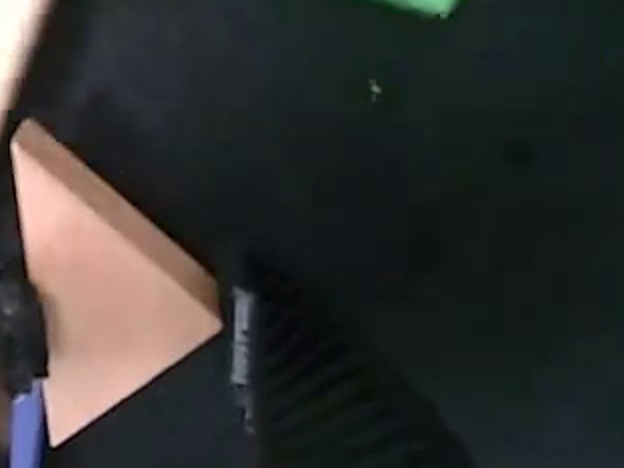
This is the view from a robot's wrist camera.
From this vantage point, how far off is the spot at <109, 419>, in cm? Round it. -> Roughly 15 centimetres
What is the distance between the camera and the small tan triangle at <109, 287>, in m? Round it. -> Roughly 0.12 metres
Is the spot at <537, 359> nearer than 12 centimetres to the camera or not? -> Nope
